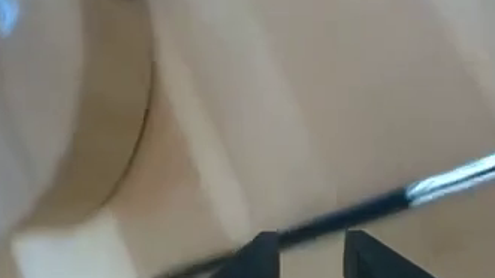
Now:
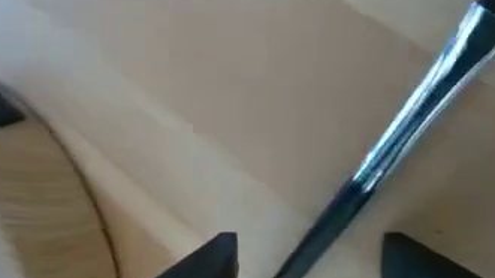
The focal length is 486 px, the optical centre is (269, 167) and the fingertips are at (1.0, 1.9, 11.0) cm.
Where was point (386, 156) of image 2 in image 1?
[440, 188]
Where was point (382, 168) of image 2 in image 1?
[427, 193]
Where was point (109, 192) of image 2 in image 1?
[169, 87]
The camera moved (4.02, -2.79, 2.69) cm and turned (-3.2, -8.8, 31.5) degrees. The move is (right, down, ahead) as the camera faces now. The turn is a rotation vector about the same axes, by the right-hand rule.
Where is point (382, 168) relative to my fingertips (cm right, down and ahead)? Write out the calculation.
In image 1: (427, 193)
Lens distortion: small
Corrected for the turn = (427, 193) rotated by (3.2, 8.8, -31.5) degrees = (493, 55)
Parallax in y = 55 - 168 = -113 px
Pixels from centre = 55 - 167 = -112 px
Depth = (focal length · move down - pixels from centre · move ahead) / parallax = (486 · (-2.79) - (-112) · 2.69) / (-113) = (-1355.94 - (-301.28)) / (-113) = -1054.66 / (-113) = 9.3 cm
Right of the camera = (x - centre x) · depth / focal length = (382 - 269) · 9.3 / 486 = 2.2 cm
Down from the camera = (y - centre y) · depth / focal length = (168 - 167) · 9.3 / 486 = 0.0 cm
From the fingertips = (right, down, depth) - fingertips = (2.2, 0.0, 9.3) - (1.0, 1.9, 11.0) = (1.2, -1.9, -1.7) cm
Between the fingers? no
